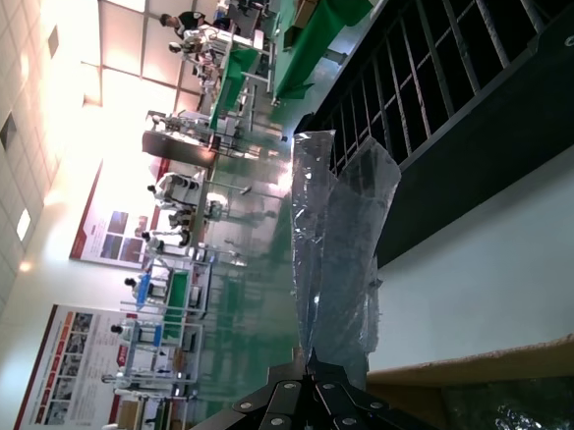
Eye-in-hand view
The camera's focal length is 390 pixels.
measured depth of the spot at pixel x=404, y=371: 0.38 m
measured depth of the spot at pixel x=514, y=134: 0.42 m
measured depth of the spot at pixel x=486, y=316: 0.49 m
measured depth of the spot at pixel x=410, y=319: 0.62 m
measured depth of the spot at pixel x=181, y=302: 6.43 m
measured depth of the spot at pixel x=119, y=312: 7.31 m
